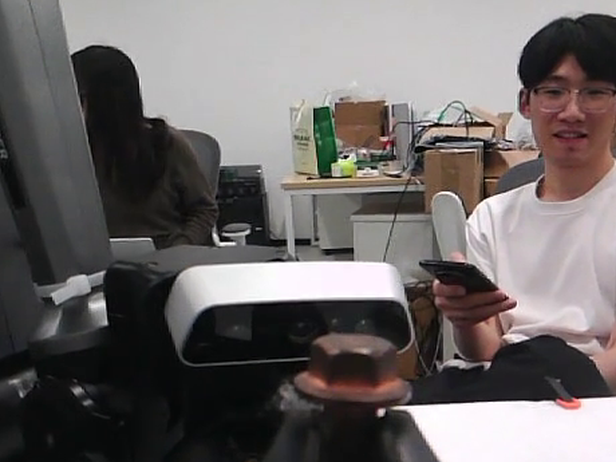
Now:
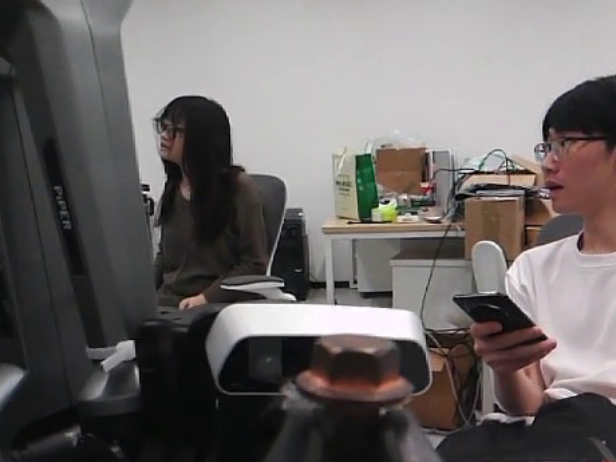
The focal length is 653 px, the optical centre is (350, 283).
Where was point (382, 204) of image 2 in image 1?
[341, 158]
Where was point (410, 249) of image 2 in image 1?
[370, 204]
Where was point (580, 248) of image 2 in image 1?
[539, 196]
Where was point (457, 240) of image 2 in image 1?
[417, 194]
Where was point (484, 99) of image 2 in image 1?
[443, 50]
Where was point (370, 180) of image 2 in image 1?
[329, 134]
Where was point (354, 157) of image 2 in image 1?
[312, 110]
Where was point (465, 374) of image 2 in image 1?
[426, 325]
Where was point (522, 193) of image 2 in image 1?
[481, 145]
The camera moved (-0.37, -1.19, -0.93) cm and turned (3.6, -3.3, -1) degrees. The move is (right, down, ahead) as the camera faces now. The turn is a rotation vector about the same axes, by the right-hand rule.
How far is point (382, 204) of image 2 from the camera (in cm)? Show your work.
In image 1: (341, 158)
Lens distortion: small
Corrected for the turn = (341, 158) rotated by (-3.6, 3.3, 1) degrees = (380, 200)
Shift in y = 200 - 204 = -4 px, too small to triangulate
Depth by eye ~ 295.0 cm
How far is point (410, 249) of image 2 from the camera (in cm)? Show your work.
In image 1: (370, 204)
Lens distortion: small
Corrected for the turn = (370, 204) rotated by (-3.6, 3.3, 1) degrees = (409, 246)
Shift in y = 246 - 249 = -3 px, too small to triangulate
Depth by eye ~ 304.6 cm
